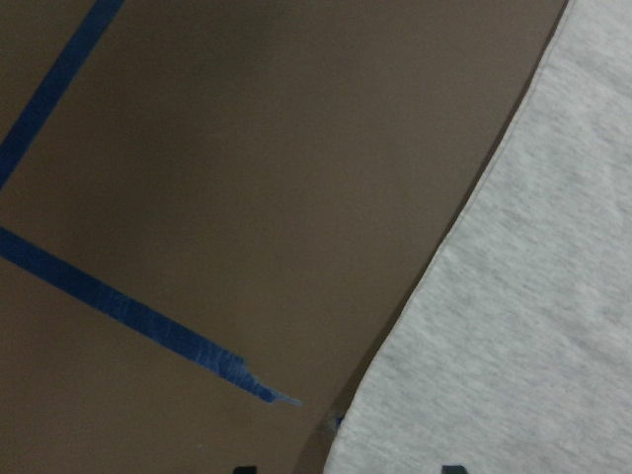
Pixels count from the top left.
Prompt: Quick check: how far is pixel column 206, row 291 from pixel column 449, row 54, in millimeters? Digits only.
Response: 142

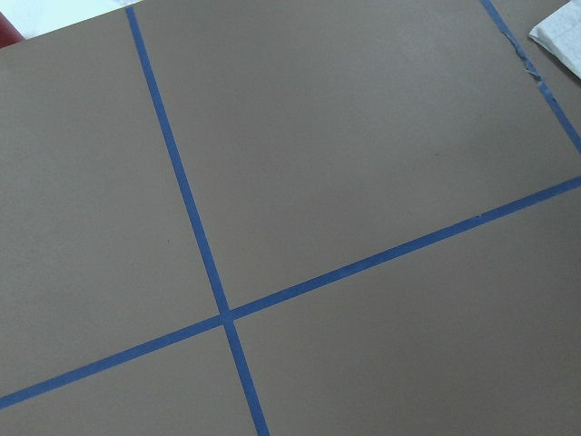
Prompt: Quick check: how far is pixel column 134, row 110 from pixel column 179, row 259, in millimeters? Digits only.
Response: 183

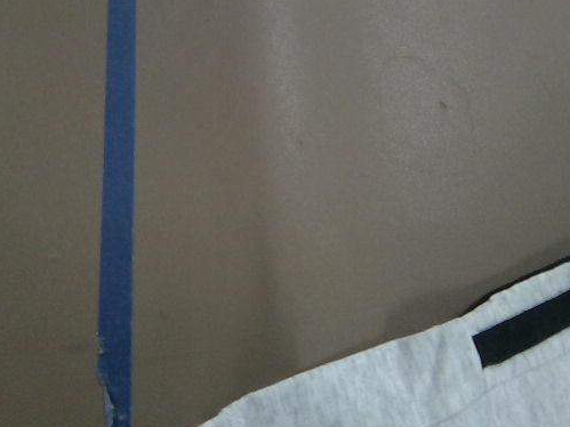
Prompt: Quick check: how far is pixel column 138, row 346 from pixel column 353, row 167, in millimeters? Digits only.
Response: 96

